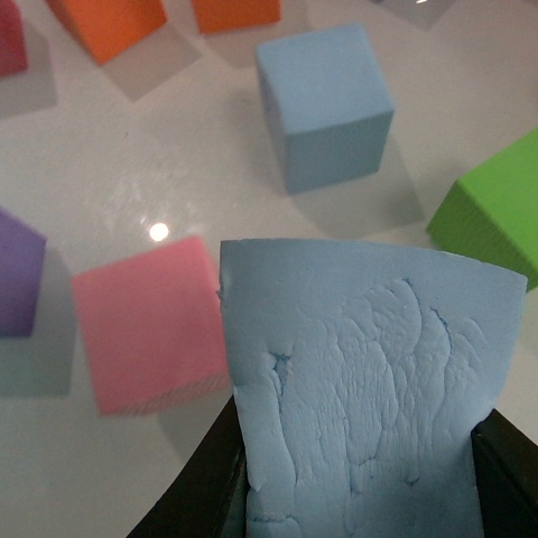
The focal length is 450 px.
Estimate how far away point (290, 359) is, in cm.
7.5
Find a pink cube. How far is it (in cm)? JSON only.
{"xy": [151, 325], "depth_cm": 18.6}
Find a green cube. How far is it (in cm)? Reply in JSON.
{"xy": [531, 202], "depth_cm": 20.3}
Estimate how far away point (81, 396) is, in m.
0.238
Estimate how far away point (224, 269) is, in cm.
7.5
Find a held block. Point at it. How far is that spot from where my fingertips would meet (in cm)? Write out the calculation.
Where the fingertips would meet: pixel (334, 369), depth ≈ 10.2 cm
Held block: pixel (369, 382), depth ≈ 7.6 cm
Forward = object depth − fingertip depth = 7.6 − 10.2 = -2.6 cm
Right of the fingertips ≈ 0.4 cm
Down from the fingertips ≈ -0.3 cm
Distance = √(forward² + right² + down²) = √((-2.6)² + 0.4² + (-0.3)²) = 2.6 cm
